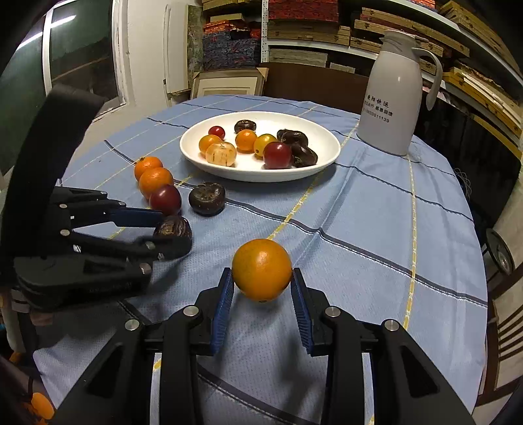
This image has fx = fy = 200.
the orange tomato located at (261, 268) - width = 1.3 inches
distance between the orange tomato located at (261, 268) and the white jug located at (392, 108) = 16.5 inches
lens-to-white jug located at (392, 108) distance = 11.8 inches
